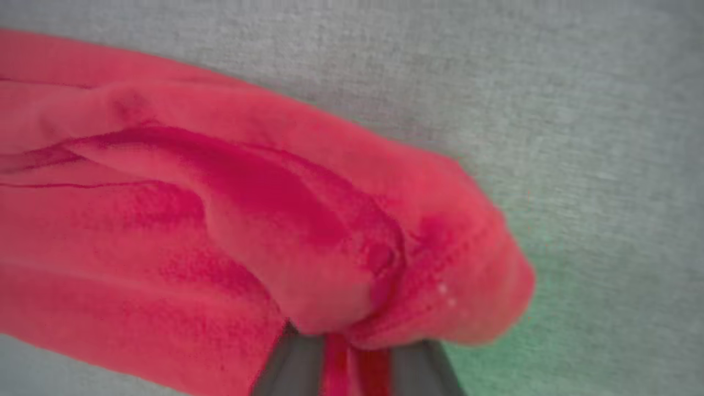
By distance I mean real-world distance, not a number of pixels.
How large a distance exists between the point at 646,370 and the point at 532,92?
101mm

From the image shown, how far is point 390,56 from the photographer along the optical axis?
8.9cm

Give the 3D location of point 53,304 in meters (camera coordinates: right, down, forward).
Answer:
(-0.128, 0.046, 0.110)

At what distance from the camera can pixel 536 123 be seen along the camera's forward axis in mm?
84

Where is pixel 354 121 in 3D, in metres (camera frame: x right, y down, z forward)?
(0.001, -0.026, 0.092)

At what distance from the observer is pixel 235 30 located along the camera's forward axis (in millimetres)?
97

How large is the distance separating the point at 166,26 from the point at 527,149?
0.138 meters

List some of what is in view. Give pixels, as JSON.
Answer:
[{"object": "red cloth", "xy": [220, 220]}]

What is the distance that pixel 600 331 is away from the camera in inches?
3.39

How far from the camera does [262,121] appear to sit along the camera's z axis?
0.267 ft

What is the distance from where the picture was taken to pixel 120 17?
0.342 feet

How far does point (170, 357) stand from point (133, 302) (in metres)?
0.026

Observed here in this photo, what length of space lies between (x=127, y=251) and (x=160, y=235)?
1.5cm

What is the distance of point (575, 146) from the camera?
0.272ft

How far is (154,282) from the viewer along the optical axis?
98 mm
